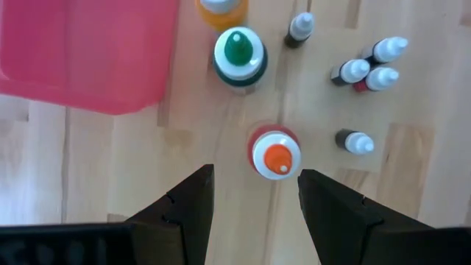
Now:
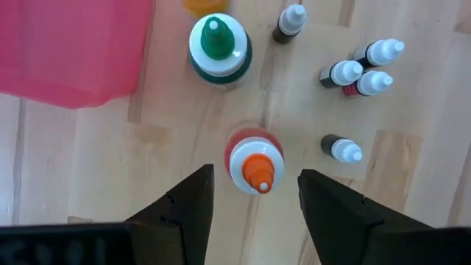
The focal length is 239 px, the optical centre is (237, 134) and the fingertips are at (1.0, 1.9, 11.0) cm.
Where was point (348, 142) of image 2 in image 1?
[360, 135]
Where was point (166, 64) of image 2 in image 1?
[190, 72]
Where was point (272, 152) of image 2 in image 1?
[289, 142]
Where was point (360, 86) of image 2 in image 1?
[369, 82]
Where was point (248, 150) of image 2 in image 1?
[268, 143]
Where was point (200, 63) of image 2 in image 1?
[224, 70]
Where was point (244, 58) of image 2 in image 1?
[261, 63]
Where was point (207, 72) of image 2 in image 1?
[229, 77]
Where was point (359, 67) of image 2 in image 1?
[366, 64]
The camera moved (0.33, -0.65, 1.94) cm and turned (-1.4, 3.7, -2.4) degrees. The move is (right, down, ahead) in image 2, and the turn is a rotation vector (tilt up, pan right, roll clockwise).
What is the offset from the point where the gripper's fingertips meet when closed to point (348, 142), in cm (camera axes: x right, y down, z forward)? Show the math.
Match in image 1: (360, 135)
Lens distortion: small
With the camera's turn undone = (360, 135) rotated by (1.4, -3.7, 2.4) degrees = (341, 134)
Shift in y = 134 − 142 = -8 px, too small to triangulate
Depth ≈ 17.7 cm
Right of the camera = (x − centre x) × depth ÷ focal length = (348 − 237) × 17.7 ÷ 239 = 8.2 cm
Down from the camera = (y − centre y) × depth ÷ focal length = (142 − 134) × 17.7 ÷ 239 = 0.6 cm
Offset = (right, down, depth) − fingertips = (8.2, 0.6, 17.7) − (1.0, 1.9, 11.0) = (7.2, -1.3, 6.7) cm
Between the fingers? no
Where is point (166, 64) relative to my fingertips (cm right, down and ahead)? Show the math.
Match in image 1: (190, 72)
Lens distortion: small
With the camera's turn undone = (190, 72) rotated by (1.4, -3.7, 2.4) degrees = (176, 62)
Shift in x = 176 − 166 = 10 px
Pixels from centre = 176 − 237 = -61 px
Depth = (focal length × move right − pixels from centre × move ahead) ÷ shift = (239 × 0.33 − (-61) × 1.94) ÷ 10 = (78.87 − (-118.34)) ÷ 10 = 197.21 ÷ 10 = 19.7 cm
Right of the camera = (x − centre x) × depth ÷ focal length = (166 − 237) × 19.7 ÷ 239 = -5.9 cm
Down from the camera = (y − centre y) × depth ÷ focal length = (64 − 134) × 19.7 ÷ 239 = -5.8 cm
Offset = (right, down, depth) − fingertips = (-5.9, -5.8, 19.7) − (1.0, 1.9, 11.0) = (-6.9, -7.7, 8.7) cm
Between the fingers? no
